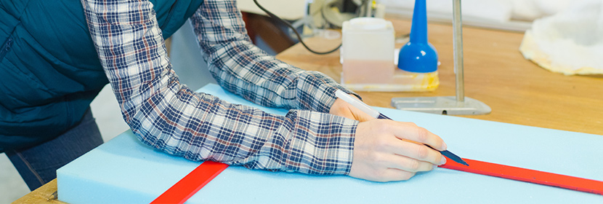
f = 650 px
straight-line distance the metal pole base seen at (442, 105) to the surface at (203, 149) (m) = 0.5
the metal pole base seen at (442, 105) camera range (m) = 1.3
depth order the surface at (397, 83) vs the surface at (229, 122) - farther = surface at (397, 83)
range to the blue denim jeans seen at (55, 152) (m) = 1.4
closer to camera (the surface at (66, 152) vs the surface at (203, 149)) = surface at (203, 149)
